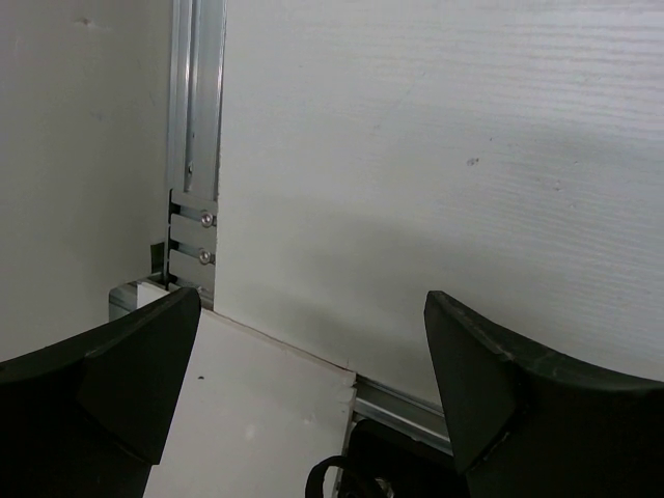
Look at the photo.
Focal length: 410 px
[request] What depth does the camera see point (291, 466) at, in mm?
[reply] ~280 mm.
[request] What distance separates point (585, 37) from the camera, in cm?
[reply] ~15.9 cm.
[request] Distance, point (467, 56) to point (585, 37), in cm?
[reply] ~4.5 cm.
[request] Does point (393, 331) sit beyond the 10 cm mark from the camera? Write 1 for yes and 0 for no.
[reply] 1
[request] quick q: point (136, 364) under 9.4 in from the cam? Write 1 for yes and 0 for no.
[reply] 1
